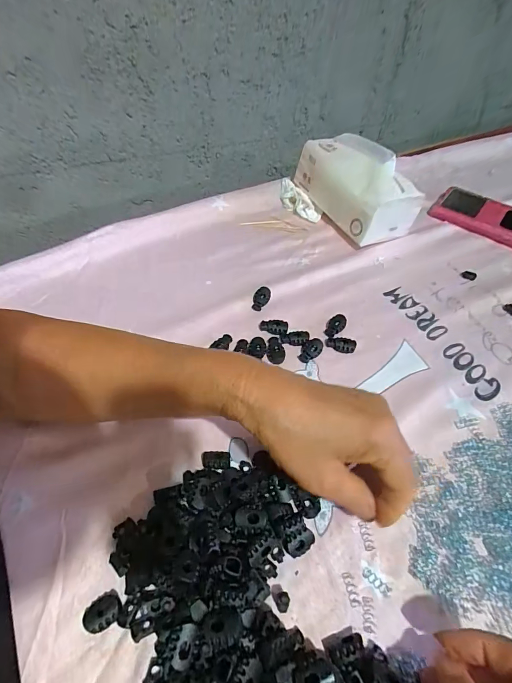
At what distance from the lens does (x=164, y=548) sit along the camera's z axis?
0.799 feet

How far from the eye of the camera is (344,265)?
17.70 inches

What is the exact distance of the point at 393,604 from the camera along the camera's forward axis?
245 mm

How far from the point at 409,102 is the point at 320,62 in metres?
0.32

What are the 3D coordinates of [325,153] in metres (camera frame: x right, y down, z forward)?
(0.093, -0.252, 0.489)

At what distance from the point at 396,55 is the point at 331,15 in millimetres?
207

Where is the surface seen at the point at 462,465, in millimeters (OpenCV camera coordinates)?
(172, 103, 302)

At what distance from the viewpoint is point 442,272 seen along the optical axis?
455 mm

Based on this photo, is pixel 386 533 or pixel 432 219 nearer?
pixel 386 533

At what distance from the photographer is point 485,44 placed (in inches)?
32.93

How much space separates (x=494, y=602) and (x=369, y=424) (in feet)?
0.51

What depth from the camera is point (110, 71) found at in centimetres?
60.4

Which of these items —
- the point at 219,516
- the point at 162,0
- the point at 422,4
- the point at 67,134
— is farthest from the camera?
the point at 422,4

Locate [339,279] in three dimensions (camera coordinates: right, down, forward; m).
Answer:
(0.100, -0.074, 0.435)

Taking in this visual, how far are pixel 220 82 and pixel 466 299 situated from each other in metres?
0.58

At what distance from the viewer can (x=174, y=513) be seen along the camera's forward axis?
0.844 feet

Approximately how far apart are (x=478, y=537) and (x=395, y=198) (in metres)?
0.35

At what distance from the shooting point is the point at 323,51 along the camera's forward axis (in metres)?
0.70

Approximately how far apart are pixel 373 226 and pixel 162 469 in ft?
1.19

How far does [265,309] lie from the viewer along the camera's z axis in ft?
1.32

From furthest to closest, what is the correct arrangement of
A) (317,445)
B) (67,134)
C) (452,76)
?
(452,76) > (67,134) > (317,445)

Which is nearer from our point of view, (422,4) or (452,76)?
(422,4)

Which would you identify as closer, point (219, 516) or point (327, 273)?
point (219, 516)
